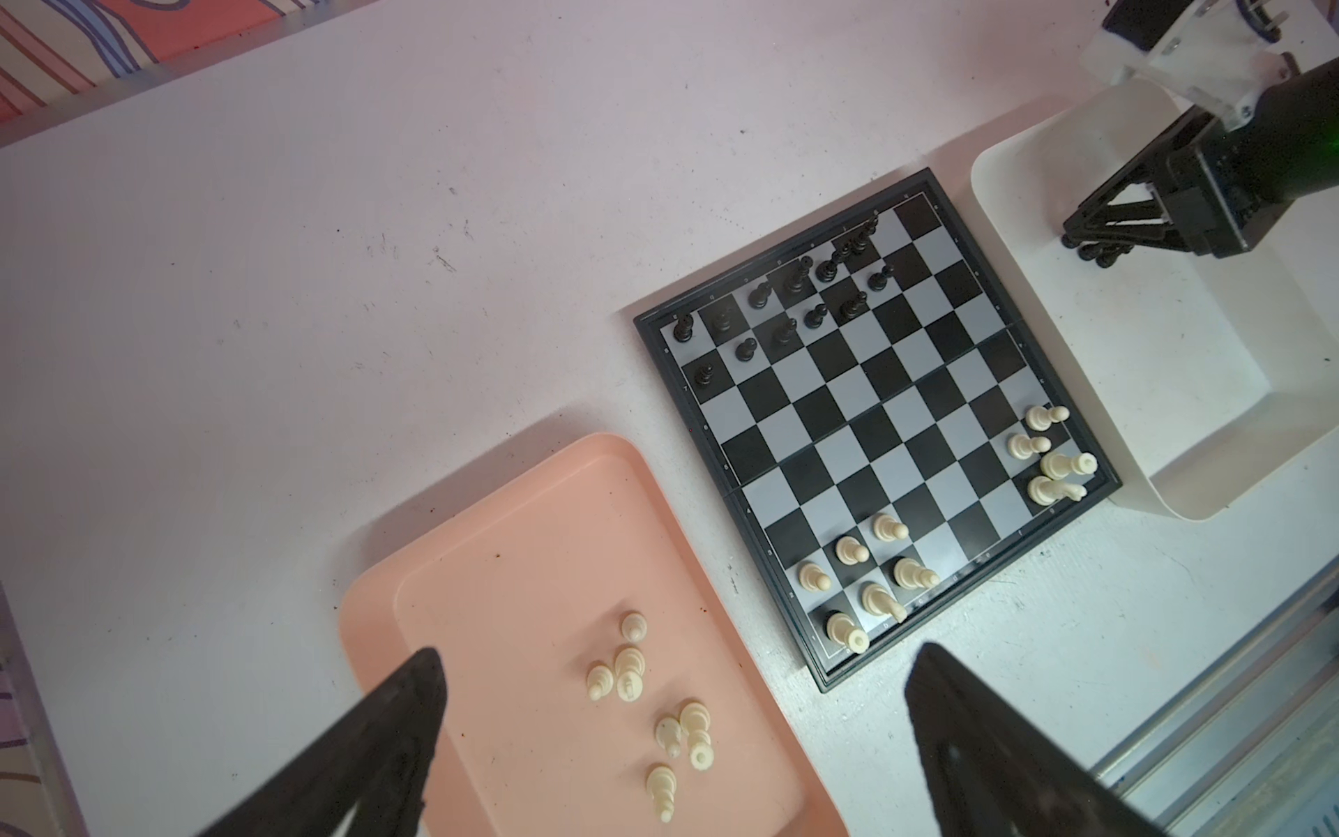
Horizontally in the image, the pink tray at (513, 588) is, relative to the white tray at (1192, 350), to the left.
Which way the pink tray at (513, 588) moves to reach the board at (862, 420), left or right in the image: right.
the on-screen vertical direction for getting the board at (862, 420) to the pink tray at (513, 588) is down
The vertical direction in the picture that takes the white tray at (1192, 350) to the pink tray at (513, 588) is down.
